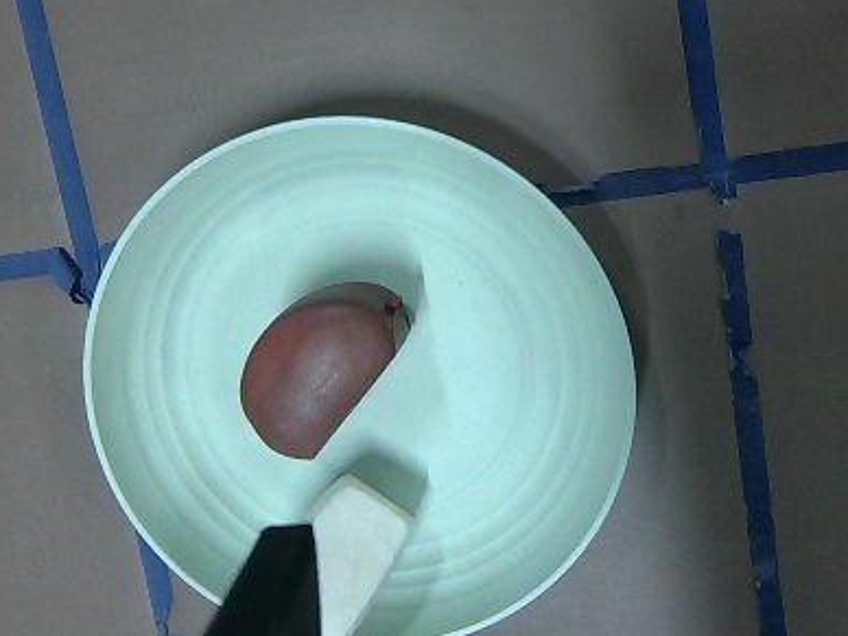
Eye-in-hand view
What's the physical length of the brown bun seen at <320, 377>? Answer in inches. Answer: It measures roughly 2.7 inches.
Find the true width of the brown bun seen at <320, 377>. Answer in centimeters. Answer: I'd put it at 4.2 centimeters.
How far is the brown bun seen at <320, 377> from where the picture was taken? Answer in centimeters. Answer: That's 35.4 centimeters.
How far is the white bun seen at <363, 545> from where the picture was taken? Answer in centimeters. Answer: Depth: 38.6 centimeters.
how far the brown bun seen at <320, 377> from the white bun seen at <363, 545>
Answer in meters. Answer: That's roughly 0.077 meters.
